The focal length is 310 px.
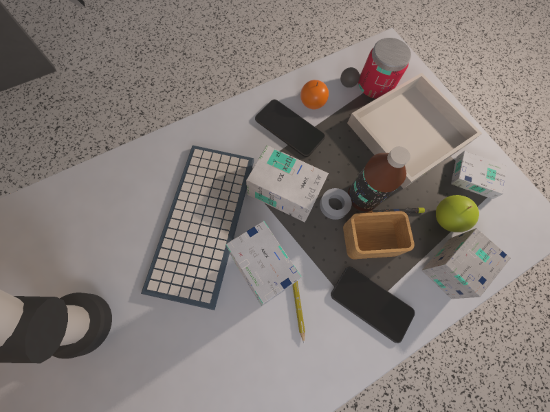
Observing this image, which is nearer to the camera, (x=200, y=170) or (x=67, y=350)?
(x=67, y=350)

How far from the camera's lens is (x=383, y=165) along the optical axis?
480 millimetres

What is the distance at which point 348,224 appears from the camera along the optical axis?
55.8 cm

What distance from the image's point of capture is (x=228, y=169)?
1.991 ft

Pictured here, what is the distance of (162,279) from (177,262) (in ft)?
0.124

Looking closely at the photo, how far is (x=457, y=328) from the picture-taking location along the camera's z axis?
4.426 ft

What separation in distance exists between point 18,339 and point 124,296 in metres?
0.200

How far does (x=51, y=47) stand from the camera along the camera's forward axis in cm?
174.5

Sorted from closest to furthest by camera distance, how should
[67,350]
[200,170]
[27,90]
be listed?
[67,350] → [200,170] → [27,90]

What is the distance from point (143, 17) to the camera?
1.853m

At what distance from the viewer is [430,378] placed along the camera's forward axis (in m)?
1.278

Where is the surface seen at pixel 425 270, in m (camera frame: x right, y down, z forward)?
(0.279, 0.120, 0.565)

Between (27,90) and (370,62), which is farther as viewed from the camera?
(27,90)

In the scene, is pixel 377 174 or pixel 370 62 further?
pixel 370 62

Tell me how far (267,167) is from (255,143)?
12.1cm

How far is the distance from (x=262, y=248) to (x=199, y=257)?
0.196 metres

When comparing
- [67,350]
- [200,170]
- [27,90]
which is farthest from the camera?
[27,90]

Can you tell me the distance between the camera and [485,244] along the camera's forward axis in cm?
51.7

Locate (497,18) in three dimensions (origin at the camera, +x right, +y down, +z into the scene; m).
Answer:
(1.459, -1.234, 2.002)

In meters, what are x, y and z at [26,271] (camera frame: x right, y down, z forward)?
(-0.441, 0.116, 0.541)

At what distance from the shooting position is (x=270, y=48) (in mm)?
1822

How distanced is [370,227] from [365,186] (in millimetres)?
106

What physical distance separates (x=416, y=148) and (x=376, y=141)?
0.107 metres
